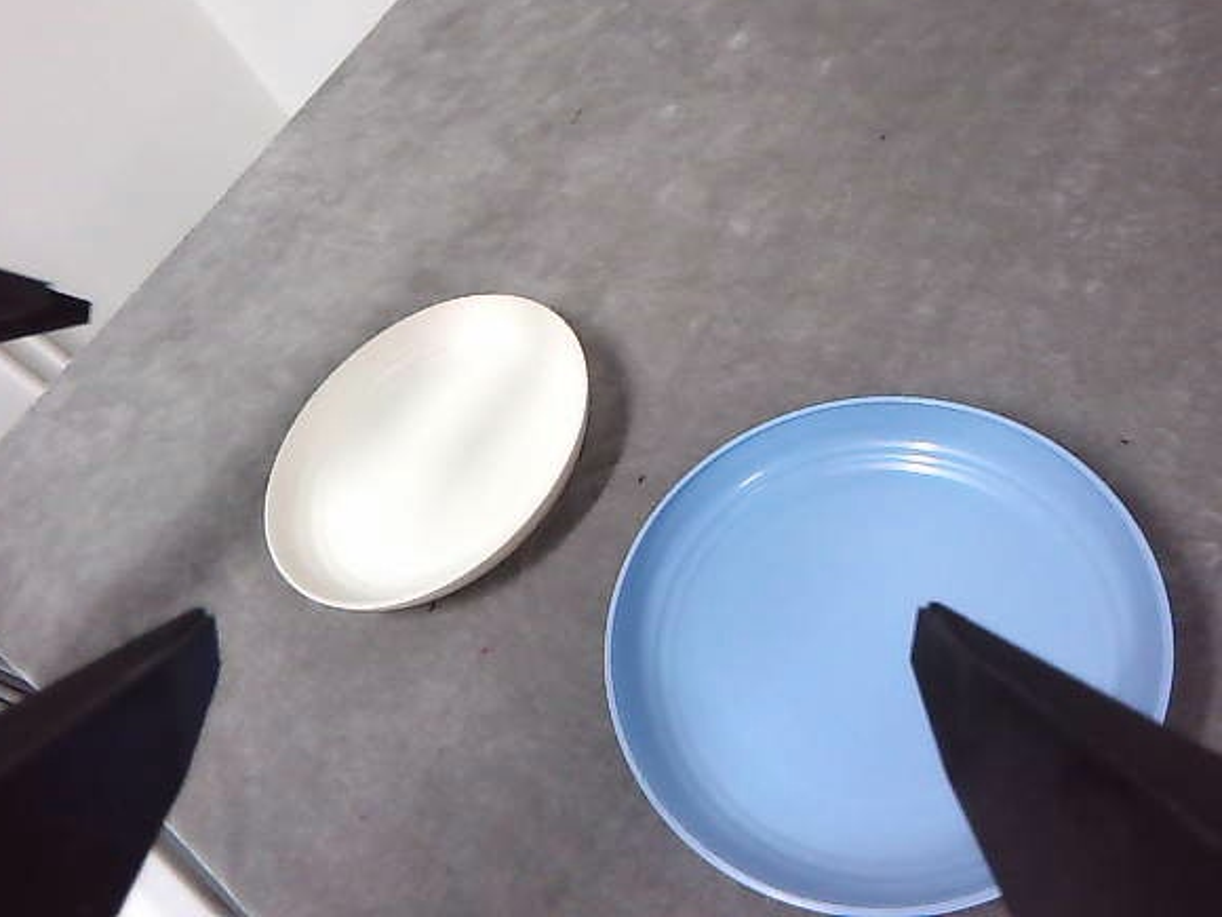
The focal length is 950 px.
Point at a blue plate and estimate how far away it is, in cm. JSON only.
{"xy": [885, 644], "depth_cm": 36.2}
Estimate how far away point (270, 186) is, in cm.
81.1
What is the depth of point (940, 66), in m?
0.539
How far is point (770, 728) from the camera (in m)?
0.360
